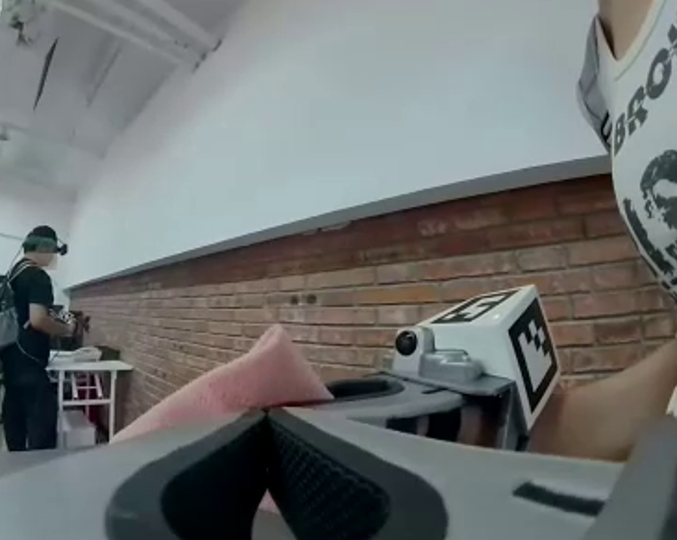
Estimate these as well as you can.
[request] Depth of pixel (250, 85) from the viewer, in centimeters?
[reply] 115.1 cm
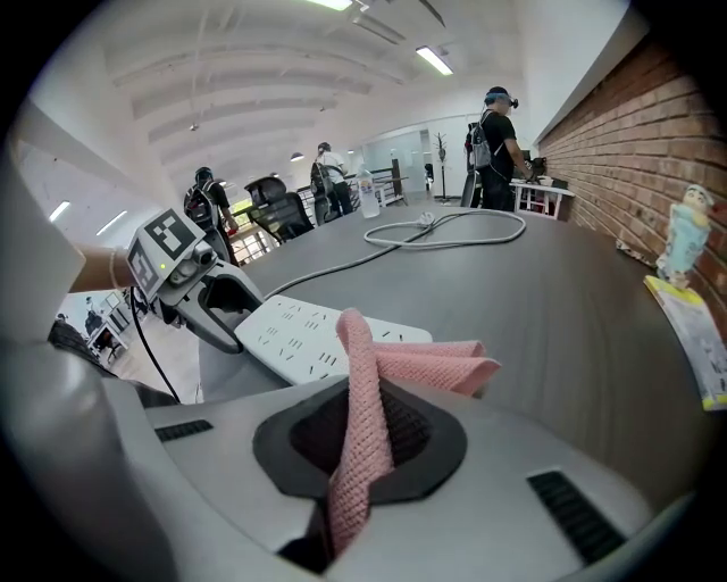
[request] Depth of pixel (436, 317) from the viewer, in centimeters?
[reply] 18.4 cm
